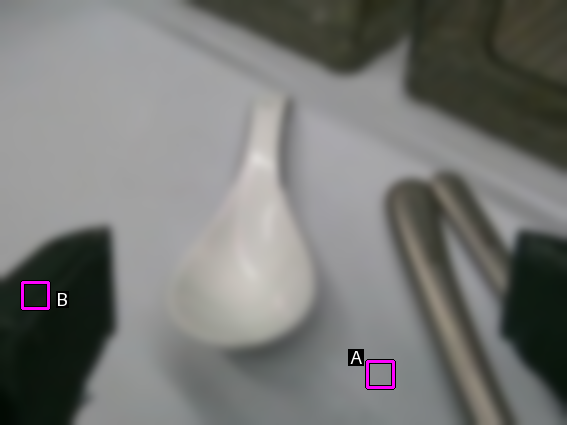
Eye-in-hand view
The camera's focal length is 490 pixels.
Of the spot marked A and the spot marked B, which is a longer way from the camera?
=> the spot marked A
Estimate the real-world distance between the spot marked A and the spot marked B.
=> 4.0 inches
